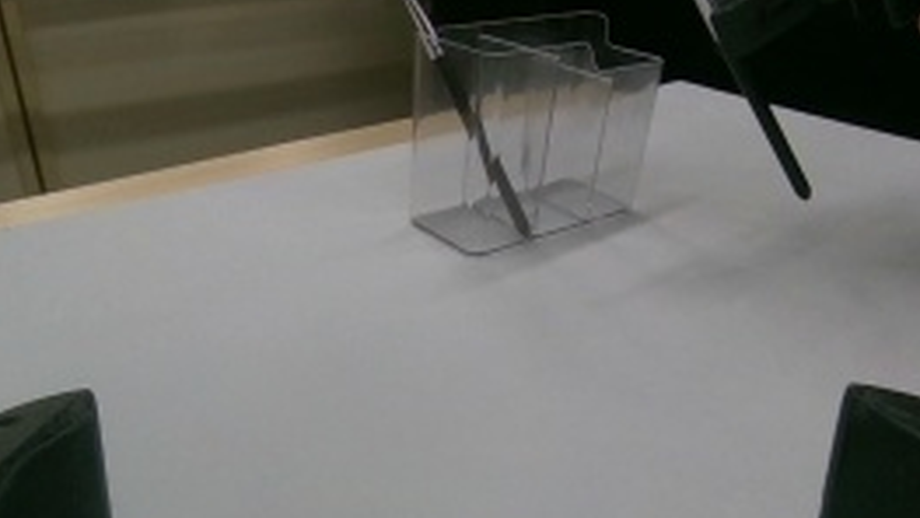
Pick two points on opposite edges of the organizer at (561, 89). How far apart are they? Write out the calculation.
Physical span ≈ 12.1 cm
Edges: (536, 19), (536, 236)
Span in the image = 236 - 19 = 217 px
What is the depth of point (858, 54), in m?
0.931
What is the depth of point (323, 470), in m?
0.256
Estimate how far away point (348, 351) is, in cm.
31.8
